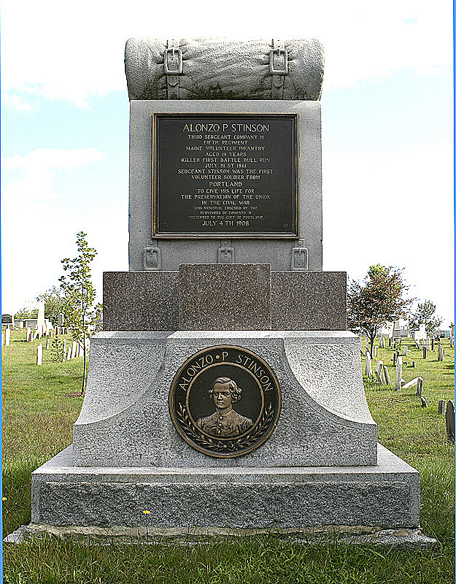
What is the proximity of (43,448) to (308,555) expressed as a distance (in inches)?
172

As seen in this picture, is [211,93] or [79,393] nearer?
[211,93]

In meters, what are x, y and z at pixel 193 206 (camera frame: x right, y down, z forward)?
(-0.29, -0.73, 5.01)

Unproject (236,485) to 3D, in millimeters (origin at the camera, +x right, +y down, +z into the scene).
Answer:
(54, 1308, 3951)

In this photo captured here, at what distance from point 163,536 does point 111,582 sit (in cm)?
56

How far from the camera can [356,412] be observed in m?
4.27

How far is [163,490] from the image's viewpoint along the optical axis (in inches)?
156

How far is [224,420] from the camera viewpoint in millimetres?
4160

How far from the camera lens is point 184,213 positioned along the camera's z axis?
5008 mm

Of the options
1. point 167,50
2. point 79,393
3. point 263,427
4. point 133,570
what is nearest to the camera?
point 133,570

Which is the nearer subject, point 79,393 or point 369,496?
point 369,496

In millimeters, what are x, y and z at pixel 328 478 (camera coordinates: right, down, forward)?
(686, 1270, 3973)

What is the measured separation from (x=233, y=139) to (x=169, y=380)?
2160 millimetres

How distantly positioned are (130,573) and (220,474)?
2.78 feet

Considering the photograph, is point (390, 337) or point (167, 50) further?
point (390, 337)

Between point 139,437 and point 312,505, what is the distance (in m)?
1.29

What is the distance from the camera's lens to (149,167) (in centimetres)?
508

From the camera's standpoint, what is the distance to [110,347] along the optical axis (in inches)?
178

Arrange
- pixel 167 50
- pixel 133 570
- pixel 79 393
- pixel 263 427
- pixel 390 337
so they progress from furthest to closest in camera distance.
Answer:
pixel 390 337, pixel 79 393, pixel 167 50, pixel 263 427, pixel 133 570

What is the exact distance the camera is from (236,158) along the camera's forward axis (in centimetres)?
500

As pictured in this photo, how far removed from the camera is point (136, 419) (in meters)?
4.21

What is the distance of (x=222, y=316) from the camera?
440cm

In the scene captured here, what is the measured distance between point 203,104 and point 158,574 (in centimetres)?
369
